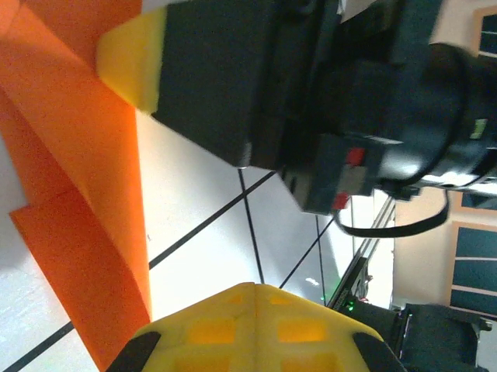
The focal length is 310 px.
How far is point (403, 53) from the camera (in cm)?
7.8
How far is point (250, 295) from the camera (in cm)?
8.1
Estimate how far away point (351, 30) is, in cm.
9.8
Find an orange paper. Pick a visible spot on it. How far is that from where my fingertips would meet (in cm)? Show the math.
Where the fingertips would meet: pixel (251, 299), depth ~ 9.4 cm
Orange paper: pixel (67, 129), depth ~ 11.3 cm
Forward = object depth - fingertip depth = 11.3 - 9.4 = 1.9 cm
Right of the fingertips ~ -6.8 cm
Down from the fingertips ~ -5.6 cm
Distance = sqrt(forward**2 + right**2 + down**2) = sqrt(1.9**2 + (-6.8)**2 + (-5.6)**2) = 9.0 cm
